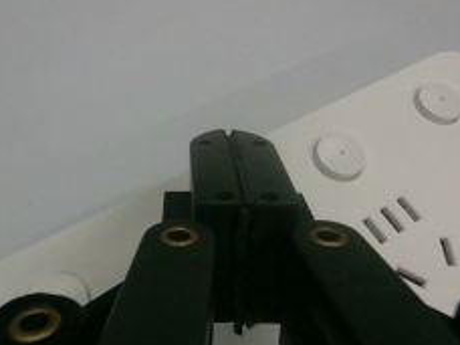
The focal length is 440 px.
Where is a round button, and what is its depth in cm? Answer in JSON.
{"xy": [436, 97], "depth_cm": 13.7}
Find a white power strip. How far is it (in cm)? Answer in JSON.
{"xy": [434, 162], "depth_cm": 12.7}
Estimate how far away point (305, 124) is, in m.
0.13
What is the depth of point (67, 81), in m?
0.17
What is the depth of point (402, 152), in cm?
12.7
